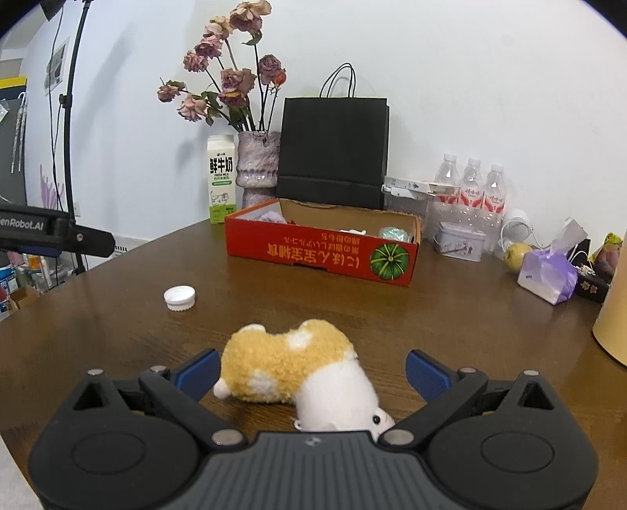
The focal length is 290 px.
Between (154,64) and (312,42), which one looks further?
(154,64)

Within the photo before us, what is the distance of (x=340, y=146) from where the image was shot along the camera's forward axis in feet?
1.94

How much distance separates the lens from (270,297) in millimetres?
375

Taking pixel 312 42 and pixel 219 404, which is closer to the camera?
pixel 219 404

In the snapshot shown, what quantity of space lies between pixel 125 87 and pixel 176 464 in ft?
4.54

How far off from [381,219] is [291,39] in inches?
22.83

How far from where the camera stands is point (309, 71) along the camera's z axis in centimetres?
62.8

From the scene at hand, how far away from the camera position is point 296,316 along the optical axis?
1.110 feet

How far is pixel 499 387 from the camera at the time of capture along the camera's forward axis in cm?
7.7

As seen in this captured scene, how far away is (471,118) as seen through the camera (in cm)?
55.0

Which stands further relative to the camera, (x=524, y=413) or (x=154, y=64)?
(x=154, y=64)

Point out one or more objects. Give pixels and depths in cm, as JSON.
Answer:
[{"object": "cap", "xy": [179, 298], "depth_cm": 32.5}, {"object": "yellow-and-white plush toy", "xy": [290, 371], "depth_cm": 19.2}, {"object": "box", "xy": [325, 253], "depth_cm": 44.5}]

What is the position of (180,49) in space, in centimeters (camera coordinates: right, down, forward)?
(-47.1, -82.3, 69.2)

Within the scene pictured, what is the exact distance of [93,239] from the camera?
0.15 m

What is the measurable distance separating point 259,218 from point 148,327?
343mm

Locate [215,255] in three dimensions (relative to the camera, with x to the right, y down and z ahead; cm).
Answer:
(-17.9, -5.0, 50.7)

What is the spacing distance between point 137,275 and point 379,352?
0.39m

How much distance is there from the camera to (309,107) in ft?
1.90
